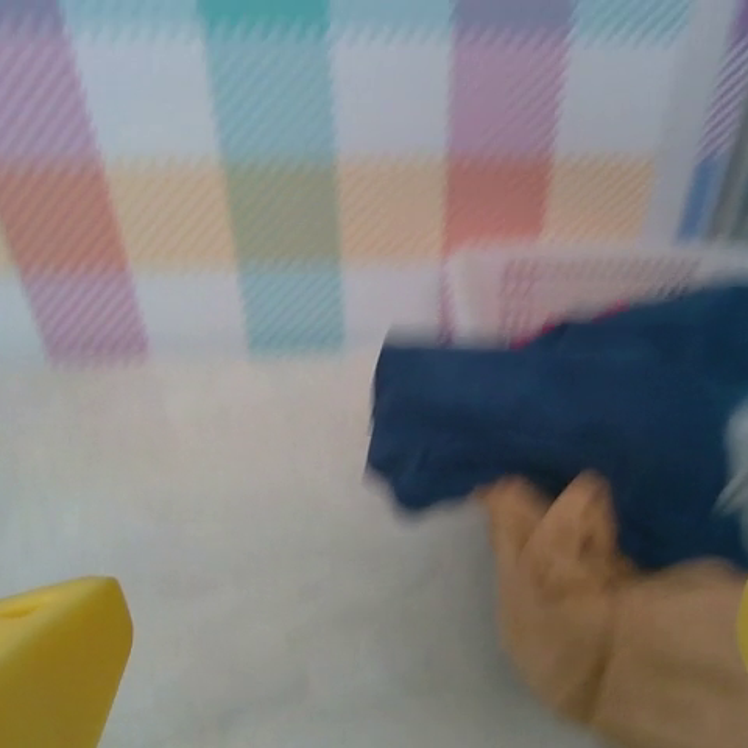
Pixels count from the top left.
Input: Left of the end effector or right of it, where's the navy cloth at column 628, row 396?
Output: Looks like right.
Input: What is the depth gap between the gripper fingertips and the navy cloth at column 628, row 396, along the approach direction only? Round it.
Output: About 18 centimeters.
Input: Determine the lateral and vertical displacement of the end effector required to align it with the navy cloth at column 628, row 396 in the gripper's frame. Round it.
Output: Move the gripper 9 centimeters to the right and 6 centimeters down.
